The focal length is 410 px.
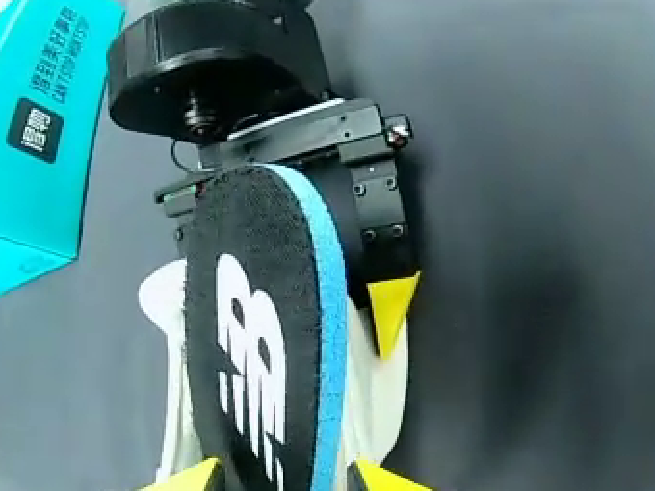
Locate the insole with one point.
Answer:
(255, 357)

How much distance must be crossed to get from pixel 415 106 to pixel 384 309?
5.39 inches

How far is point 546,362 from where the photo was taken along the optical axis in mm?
173

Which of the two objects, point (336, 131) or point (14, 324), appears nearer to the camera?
point (336, 131)

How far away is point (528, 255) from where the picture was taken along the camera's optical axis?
0.192m

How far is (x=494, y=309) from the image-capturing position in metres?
0.191

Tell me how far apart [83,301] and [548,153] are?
0.356 meters

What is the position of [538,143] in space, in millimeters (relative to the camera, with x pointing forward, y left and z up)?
(207, -120, 62)

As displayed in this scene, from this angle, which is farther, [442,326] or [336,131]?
[442,326]

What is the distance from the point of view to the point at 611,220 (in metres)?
0.181

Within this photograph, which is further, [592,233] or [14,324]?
[14,324]

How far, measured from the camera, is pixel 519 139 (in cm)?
21.1

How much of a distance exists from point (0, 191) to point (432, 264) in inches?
12.65

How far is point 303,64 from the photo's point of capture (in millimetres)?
160

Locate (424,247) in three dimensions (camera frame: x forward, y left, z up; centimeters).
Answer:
(21.3, -5.2, 0.0)

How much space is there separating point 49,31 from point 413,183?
0.394 m

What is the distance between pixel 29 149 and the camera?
28.1 centimetres

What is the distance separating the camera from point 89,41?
36.8 centimetres
